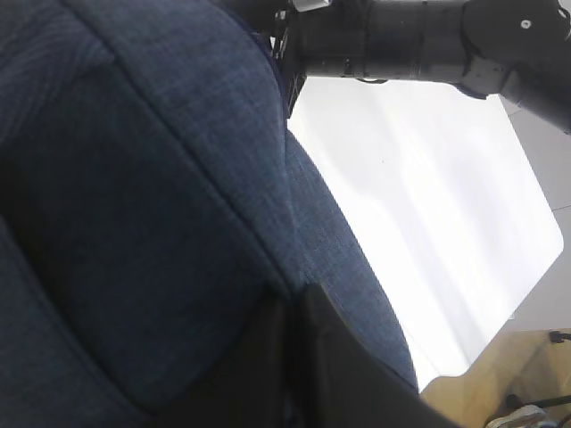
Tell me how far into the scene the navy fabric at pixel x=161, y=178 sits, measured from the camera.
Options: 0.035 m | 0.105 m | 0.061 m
0.105 m
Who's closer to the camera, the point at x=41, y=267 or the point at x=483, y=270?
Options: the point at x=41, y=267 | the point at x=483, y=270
the point at x=41, y=267
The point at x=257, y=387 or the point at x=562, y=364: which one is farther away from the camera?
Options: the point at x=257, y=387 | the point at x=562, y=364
the point at x=562, y=364
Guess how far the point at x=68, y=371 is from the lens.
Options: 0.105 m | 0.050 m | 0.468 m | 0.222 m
0.105 m
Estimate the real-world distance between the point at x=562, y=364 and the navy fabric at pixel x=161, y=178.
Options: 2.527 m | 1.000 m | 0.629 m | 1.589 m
2.527 m
